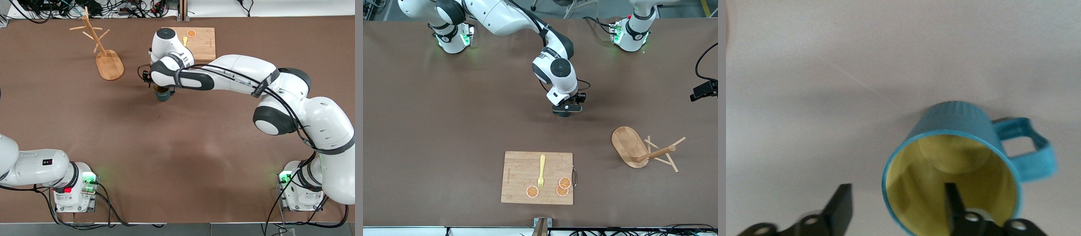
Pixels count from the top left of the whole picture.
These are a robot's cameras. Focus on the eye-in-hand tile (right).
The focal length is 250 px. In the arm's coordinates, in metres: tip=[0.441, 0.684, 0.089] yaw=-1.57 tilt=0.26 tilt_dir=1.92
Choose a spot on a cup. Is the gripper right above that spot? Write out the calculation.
Cup: pixel (954, 173)
Spot straight below the gripper: (899, 190)
Offset right in the picture: about 0.031 m
Offset up in the picture: about -0.019 m, ignoring height (the point only appears above the landing spot because of the viewpoint)
Picture right, in the arm's axes = (cos(yaw), sin(yaw)) = (cos(-1.57), sin(-1.57)) = (0.001, -1.000)
Picture up, in the arm's axes = (-sin(yaw), cos(yaw)) = (1.000, 0.001)
Move = offset right * picture right + offset up * picture up = 0.031 * (0.001, -1.000) + (-0.019) * (1.000, 0.001) = (-0.019, -0.031) m
Target = tip + move = (0.441, 0.684) + (-0.019, -0.031) = (0.422, 0.653) m
Distance to move = sqrt((-0.019)^2 + (-0.031)^2) = 0.036 m
Lined up (within 0.02 m)? 0.036 >= 0.02, so no
